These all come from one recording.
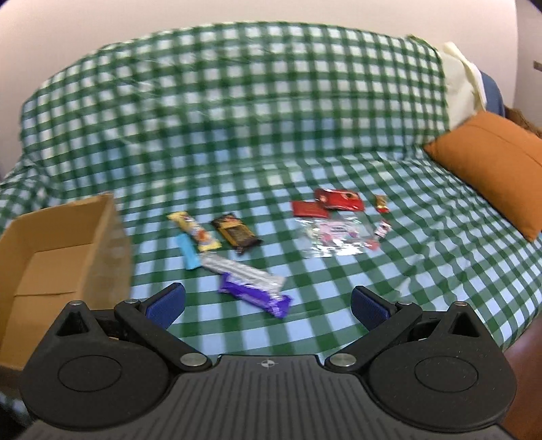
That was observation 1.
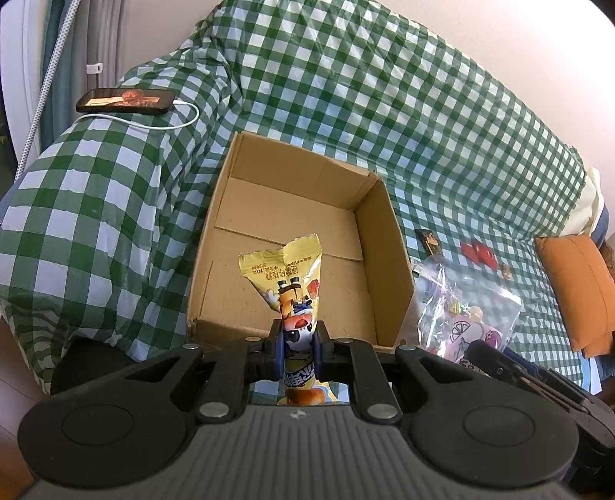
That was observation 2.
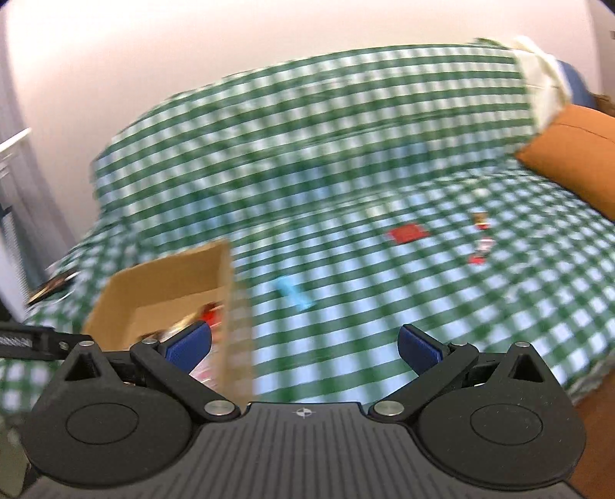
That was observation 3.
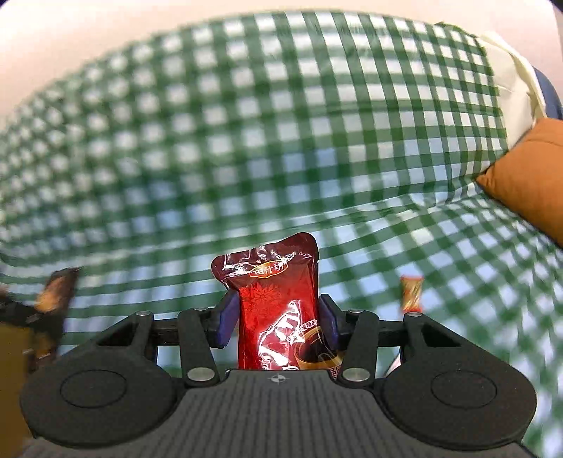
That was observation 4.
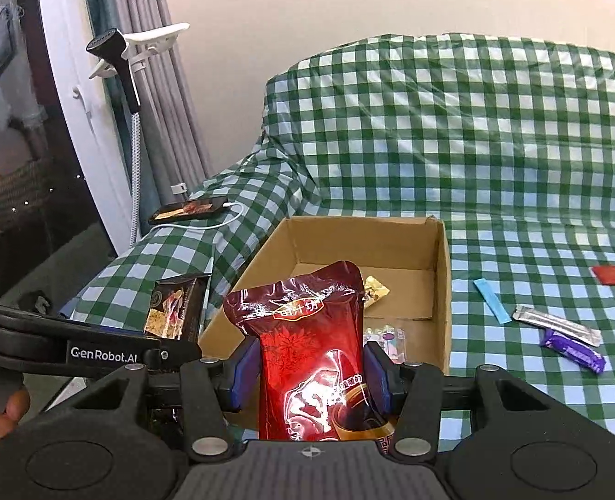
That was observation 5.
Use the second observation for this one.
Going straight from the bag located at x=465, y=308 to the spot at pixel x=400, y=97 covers 652 millimetres.
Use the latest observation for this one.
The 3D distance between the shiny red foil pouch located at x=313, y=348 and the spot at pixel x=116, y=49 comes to 924 millimetres.
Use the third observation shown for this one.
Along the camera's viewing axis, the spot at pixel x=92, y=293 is 532 millimetres out.
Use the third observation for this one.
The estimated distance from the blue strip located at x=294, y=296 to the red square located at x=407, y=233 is 294 millimetres.
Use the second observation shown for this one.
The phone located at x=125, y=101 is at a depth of 330 millimetres.
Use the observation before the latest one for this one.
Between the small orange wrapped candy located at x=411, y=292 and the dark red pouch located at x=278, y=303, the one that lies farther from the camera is the small orange wrapped candy.
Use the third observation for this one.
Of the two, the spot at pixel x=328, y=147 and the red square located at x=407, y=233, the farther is the spot at pixel x=328, y=147.
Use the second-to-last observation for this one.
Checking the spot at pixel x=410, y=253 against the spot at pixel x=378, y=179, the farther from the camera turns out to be the spot at pixel x=378, y=179.
